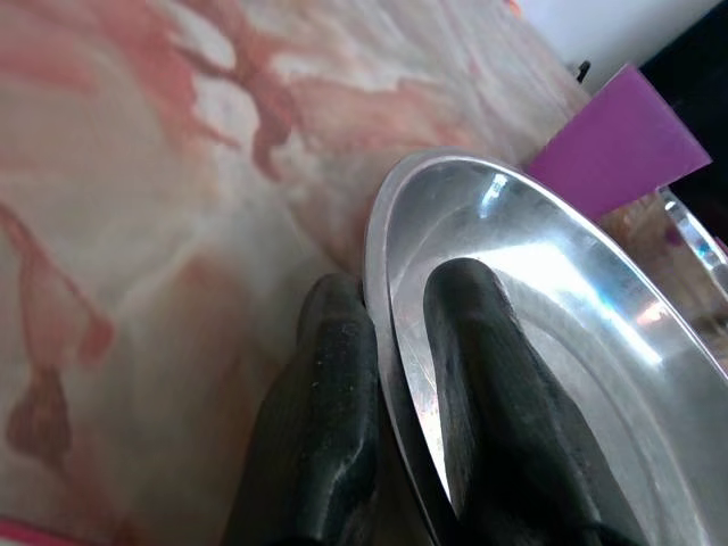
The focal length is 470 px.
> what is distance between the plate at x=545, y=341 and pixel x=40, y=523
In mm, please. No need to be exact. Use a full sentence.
The distance from the plate at x=545, y=341 to pixel x=40, y=523 is 180 mm.
